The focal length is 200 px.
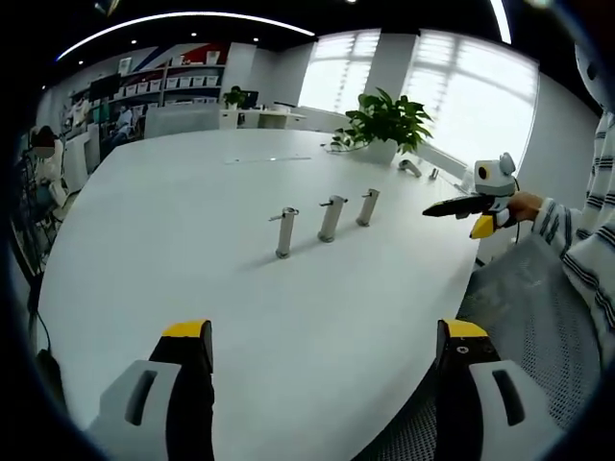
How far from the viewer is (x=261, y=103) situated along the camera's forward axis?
4288 millimetres

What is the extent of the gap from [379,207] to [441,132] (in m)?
2.345

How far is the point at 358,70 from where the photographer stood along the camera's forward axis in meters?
2.469

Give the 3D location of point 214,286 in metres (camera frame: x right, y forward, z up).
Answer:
(-0.110, 0.185, -0.054)

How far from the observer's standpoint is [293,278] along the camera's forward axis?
0.734 ft

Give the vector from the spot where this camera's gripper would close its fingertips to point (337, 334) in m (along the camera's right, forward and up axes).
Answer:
(0.012, 0.061, -0.037)

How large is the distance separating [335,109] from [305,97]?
0.946 m

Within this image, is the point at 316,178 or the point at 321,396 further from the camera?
the point at 316,178

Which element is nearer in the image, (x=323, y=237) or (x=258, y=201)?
(x=323, y=237)

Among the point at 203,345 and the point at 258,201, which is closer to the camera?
the point at 203,345

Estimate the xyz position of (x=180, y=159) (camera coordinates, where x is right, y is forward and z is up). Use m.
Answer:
(-0.398, 0.445, 0.211)

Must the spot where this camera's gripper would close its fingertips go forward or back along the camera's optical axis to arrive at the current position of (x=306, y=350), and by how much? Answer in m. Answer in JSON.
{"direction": "forward", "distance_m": 0.042}

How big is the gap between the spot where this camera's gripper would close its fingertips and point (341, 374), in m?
0.068

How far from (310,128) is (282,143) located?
125.00 inches

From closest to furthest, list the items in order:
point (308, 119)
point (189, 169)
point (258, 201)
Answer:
1. point (258, 201)
2. point (189, 169)
3. point (308, 119)

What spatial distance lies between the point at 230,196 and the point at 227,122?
2664 mm

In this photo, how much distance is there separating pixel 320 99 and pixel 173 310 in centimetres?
402.7

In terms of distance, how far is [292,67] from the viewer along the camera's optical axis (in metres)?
3.410

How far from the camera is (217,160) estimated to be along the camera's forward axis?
18.68 inches

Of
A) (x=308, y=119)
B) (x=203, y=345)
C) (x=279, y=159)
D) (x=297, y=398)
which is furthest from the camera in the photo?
(x=308, y=119)

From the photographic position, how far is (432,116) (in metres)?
1.951

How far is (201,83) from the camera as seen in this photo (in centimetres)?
304.1

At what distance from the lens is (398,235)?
35.8 cm

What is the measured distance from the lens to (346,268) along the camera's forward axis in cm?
25.7

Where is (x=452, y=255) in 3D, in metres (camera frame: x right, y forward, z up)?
(0.264, 0.350, -0.043)

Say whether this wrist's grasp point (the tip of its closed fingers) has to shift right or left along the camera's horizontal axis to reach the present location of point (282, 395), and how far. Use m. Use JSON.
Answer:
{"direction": "left", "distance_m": 0.034}

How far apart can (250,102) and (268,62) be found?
227.1 cm
